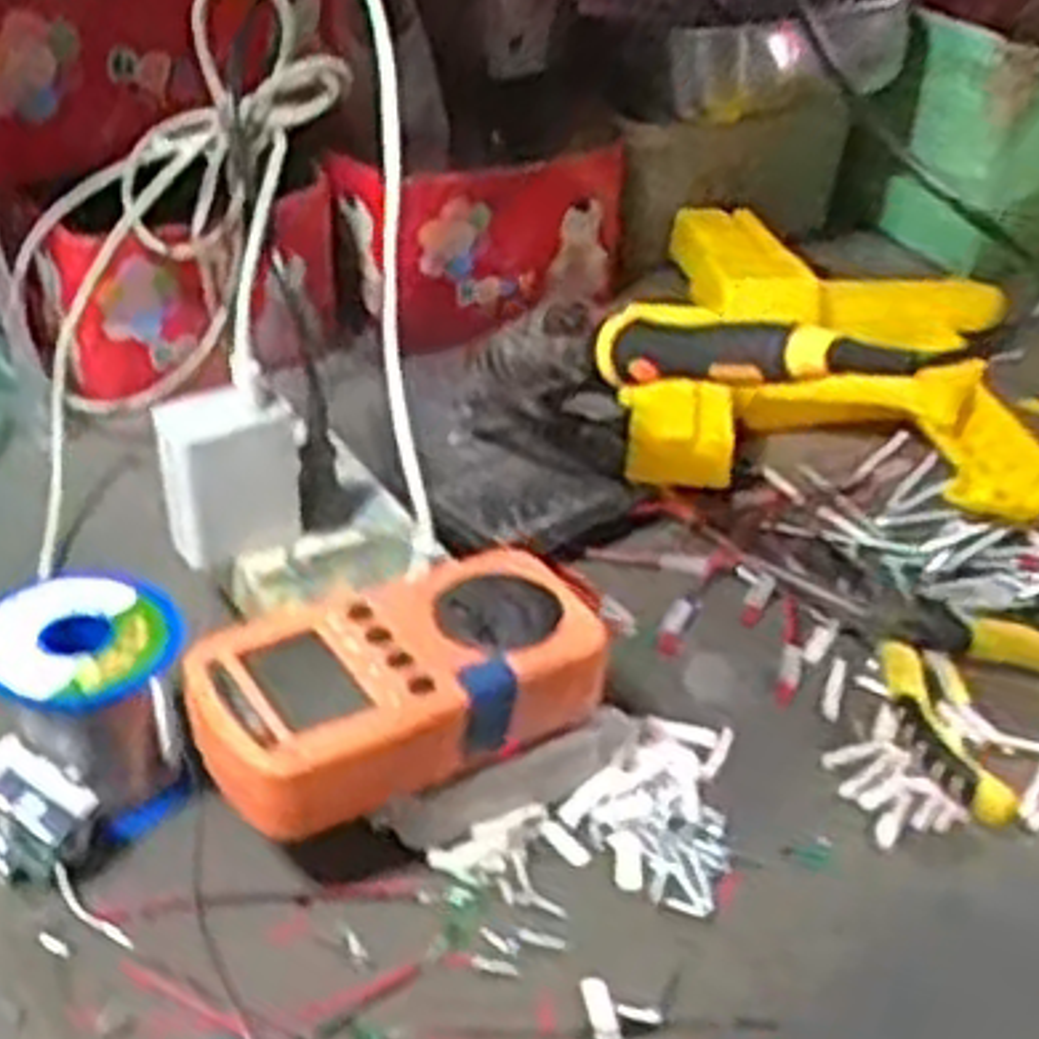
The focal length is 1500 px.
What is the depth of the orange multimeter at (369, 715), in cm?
48.2
